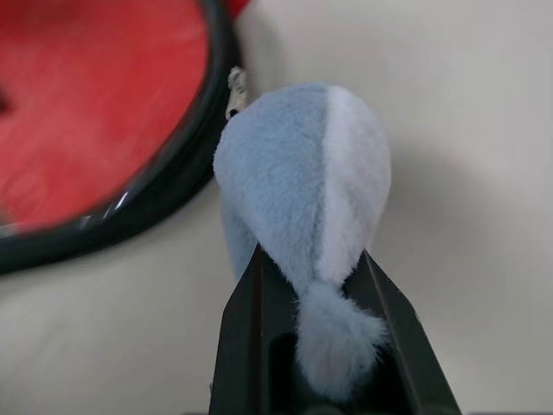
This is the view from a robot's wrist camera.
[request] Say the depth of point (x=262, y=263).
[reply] 67 mm
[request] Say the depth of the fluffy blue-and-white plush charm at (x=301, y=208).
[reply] 65 mm
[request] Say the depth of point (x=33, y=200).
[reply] 179 mm
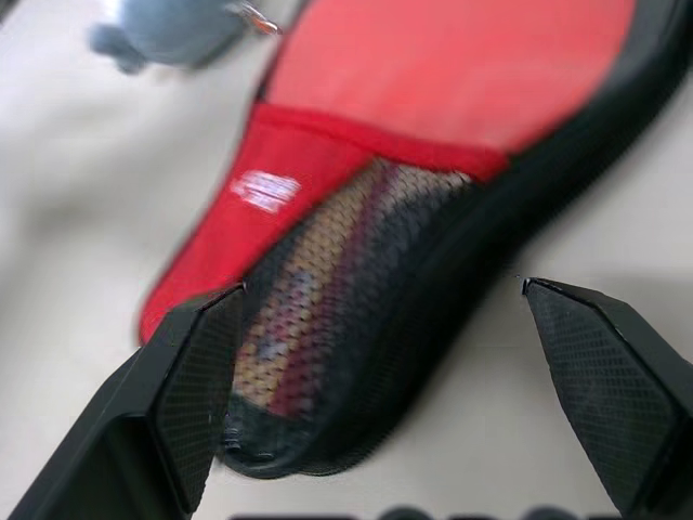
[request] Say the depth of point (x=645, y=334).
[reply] 70 mm
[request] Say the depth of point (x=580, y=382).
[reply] 81 mm
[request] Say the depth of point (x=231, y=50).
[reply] 263 mm
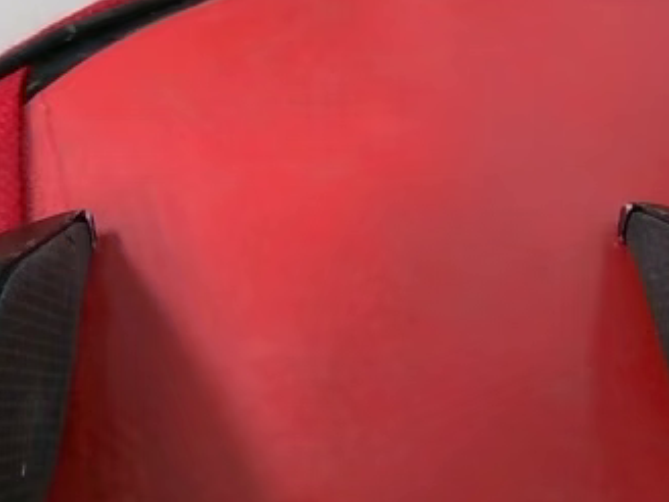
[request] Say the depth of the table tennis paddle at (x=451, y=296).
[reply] 100 mm
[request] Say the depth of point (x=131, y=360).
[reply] 98 mm
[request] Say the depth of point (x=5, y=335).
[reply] 71 mm
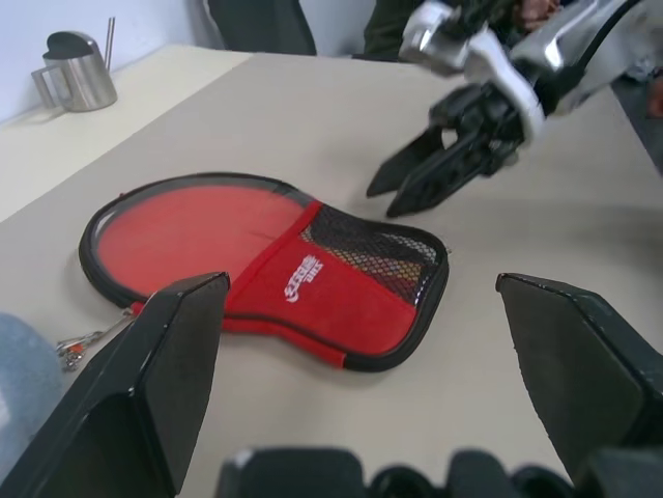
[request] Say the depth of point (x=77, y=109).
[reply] 563 mm
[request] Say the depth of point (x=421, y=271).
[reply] 292 mm
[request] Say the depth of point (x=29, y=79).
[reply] 577 mm
